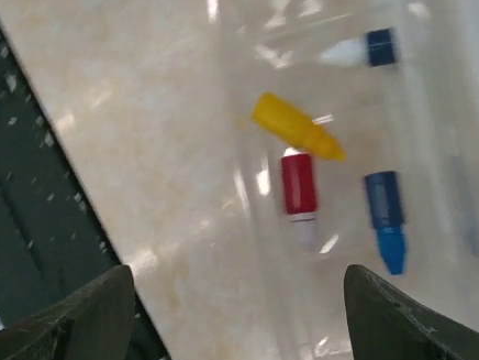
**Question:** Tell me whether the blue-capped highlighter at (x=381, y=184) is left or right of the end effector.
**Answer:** Right.

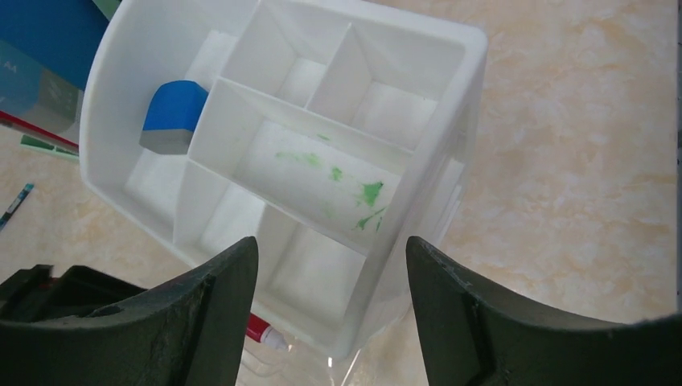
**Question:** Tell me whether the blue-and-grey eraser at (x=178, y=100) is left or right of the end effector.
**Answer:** Left.

